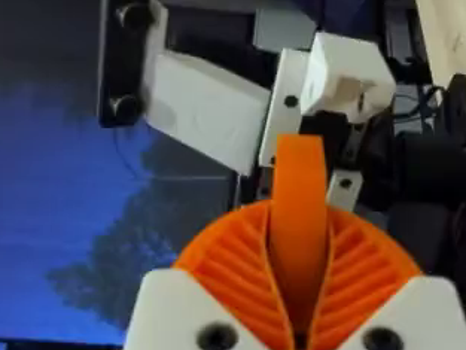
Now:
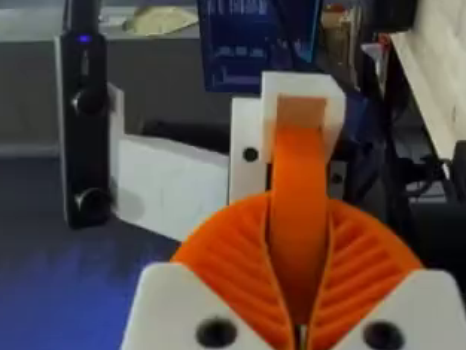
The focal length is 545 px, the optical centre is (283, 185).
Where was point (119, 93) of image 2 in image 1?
[160, 6]
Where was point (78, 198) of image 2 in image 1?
[113, 103]
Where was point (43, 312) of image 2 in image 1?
[6, 152]
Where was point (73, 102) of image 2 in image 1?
[119, 14]
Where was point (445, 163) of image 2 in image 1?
[440, 90]
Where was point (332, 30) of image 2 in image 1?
out of view
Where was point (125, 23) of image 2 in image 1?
out of view
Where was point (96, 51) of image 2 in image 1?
out of view
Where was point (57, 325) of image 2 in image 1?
[20, 167]
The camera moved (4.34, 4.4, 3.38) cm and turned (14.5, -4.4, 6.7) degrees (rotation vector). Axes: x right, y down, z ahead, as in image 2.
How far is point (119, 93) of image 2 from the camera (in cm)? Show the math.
In image 1: (160, 6)
Lens distortion: small
Without the rotation = (160, 6) rotated by (-14.5, 4.4, -6.7) degrees = (197, 163)
Disparity in x = 197 − 119 = 78 px
Pixels from centre = 197 − 283 = -86 px
Depth = (focal length × move right − pixels from centre × move ahead) / disparity = (545 × 4.34 − (-86) × 3.38) / 78 = (2365.3 − (-290.68)) / 78 = 2655.98 / 78 = 34.1 cm
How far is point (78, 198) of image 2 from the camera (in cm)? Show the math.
In image 1: (113, 103)
Lens distortion: small
Without the rotation = (113, 103) rotated by (-14.5, 4.4, -6.7) degrees = (158, 259)
Disparity in x = 158 − 78 = 80 px
Pixels from centre = 158 − 283 = -125 px
Depth = (focal length × move right − pixels from centre × move ahead) / disparity = (545 × 4.34 − (-125) × 3.38) / 80 = (2365.3 − (-422.5)) / 80 = 2787.8 / 80 = 34.8 cm
